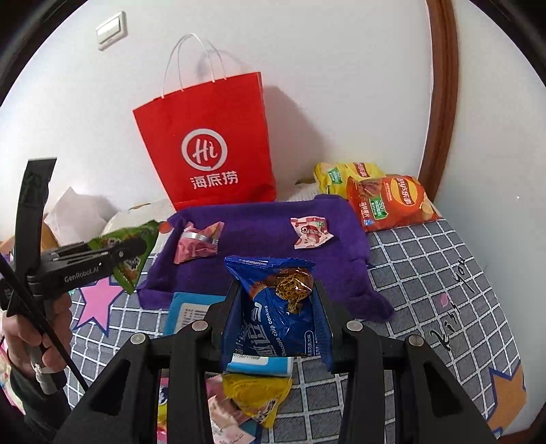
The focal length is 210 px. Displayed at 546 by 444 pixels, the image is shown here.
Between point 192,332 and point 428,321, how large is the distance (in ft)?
1.009

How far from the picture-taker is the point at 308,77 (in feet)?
1.173

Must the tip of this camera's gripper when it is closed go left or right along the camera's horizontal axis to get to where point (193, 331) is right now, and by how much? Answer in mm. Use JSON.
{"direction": "left", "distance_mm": 33}

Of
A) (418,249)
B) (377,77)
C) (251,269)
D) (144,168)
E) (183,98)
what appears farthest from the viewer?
(144,168)

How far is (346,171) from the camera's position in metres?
0.425

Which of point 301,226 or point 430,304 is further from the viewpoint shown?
point 301,226

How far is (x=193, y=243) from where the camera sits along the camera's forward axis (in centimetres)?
32.1

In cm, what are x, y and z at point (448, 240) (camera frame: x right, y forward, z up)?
(34.8, 32.2, -1.7)

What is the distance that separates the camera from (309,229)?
355 mm

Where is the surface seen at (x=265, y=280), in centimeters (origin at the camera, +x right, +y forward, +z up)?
(-0.6, 10.7, -2.5)

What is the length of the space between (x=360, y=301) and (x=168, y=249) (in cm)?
32.0

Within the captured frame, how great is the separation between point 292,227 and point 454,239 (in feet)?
1.128

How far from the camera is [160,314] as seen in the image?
28.2 centimetres

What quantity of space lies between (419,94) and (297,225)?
0.486m

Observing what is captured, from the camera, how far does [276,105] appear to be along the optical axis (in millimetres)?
399

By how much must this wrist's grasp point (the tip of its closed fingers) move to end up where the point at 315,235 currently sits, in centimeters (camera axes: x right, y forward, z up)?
(6.2, 22.1, 3.1)

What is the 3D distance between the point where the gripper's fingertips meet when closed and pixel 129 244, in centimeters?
16.2

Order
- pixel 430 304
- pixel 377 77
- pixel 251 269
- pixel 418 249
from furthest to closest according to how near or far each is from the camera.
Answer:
pixel 377 77, pixel 418 249, pixel 430 304, pixel 251 269

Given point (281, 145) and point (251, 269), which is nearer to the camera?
point (251, 269)

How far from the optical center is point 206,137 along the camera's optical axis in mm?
316

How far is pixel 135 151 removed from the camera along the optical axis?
42.0cm

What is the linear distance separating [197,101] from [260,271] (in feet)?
0.996

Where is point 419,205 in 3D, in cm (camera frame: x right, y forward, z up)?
(27.9, 34.3, 5.2)

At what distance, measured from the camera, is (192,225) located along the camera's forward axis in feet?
1.163

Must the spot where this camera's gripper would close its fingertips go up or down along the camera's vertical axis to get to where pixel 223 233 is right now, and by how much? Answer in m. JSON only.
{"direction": "up", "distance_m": 0.034}

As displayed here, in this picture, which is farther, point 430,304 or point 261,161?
point 261,161
